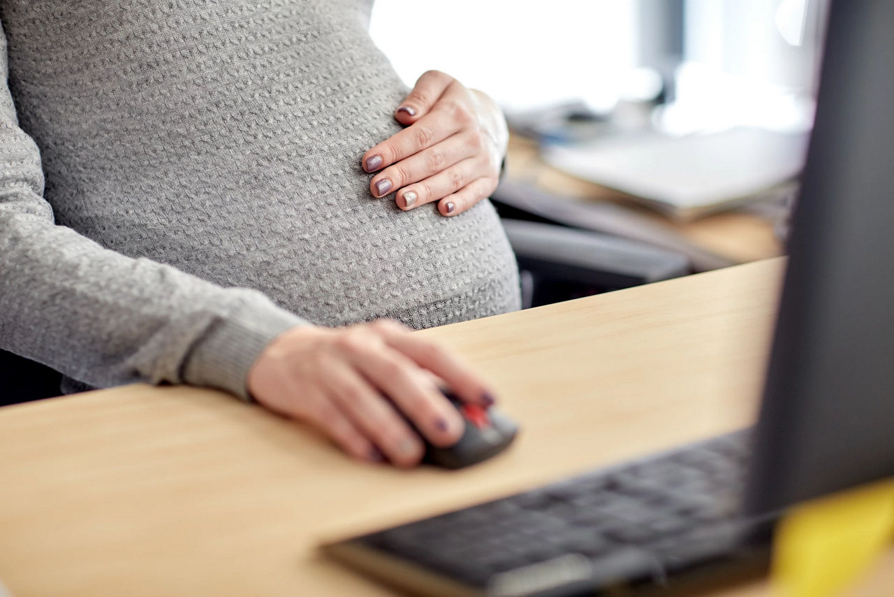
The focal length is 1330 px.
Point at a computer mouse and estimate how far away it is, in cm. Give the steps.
Pixel: (474, 436)
Edges: (422, 460), (510, 419)
Size in pixels = sqrt((510 - 422)**2 + (460 - 419)**2) = 97 px
Actual size ~ 6.2 cm
Depth = focal length * actual size / size in pixels = 1330 * 6.2 / 97 = 85.0 cm
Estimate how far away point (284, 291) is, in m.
1.168
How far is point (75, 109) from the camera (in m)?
1.206
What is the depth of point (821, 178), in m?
0.661
